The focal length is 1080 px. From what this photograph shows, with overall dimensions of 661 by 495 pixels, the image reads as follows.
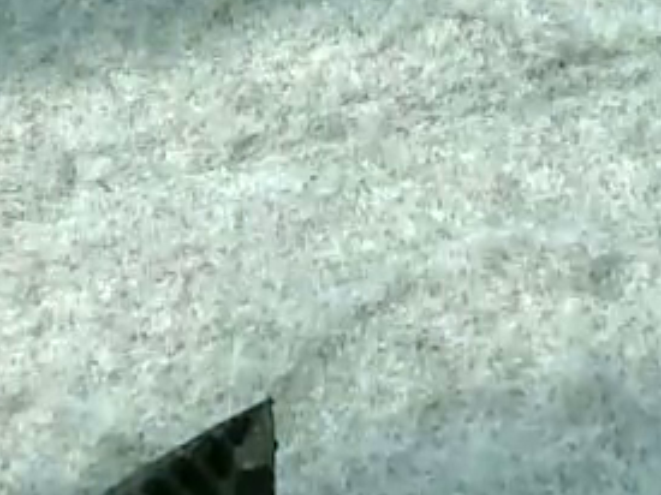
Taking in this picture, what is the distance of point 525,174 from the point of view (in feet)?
0.574

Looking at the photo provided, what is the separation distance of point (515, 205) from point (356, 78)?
0.121 ft

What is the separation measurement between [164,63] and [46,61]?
0.023 meters

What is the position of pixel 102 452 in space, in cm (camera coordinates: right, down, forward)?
(-3.5, 3.1, 16.5)

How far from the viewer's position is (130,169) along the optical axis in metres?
0.188

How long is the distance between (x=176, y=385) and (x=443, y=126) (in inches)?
2.41

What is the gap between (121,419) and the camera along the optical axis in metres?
0.167

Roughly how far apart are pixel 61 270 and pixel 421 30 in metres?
0.074

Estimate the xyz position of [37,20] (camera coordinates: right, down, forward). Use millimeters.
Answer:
(-55, -42, 204)

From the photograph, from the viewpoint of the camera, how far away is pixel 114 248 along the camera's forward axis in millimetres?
181

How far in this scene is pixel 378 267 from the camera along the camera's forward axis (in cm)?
17.2

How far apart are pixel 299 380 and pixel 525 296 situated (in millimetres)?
37

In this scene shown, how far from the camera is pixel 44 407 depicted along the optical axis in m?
0.169

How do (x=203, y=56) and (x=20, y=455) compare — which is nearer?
(x=20, y=455)

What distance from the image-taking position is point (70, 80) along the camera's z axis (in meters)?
0.197

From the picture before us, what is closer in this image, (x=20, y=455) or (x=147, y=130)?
(x=20, y=455)

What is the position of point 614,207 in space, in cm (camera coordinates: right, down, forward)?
(4.4, -0.6, 17.0)

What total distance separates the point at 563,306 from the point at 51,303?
8.2 cm

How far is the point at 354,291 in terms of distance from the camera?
0.560 ft

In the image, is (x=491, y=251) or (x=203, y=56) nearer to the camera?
(x=491, y=251)

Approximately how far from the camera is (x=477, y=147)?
179mm
